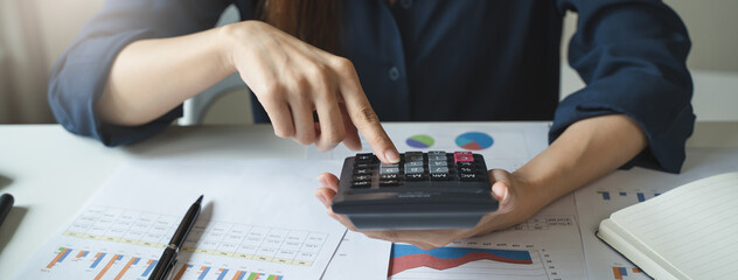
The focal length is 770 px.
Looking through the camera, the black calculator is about 52.3 cm away.
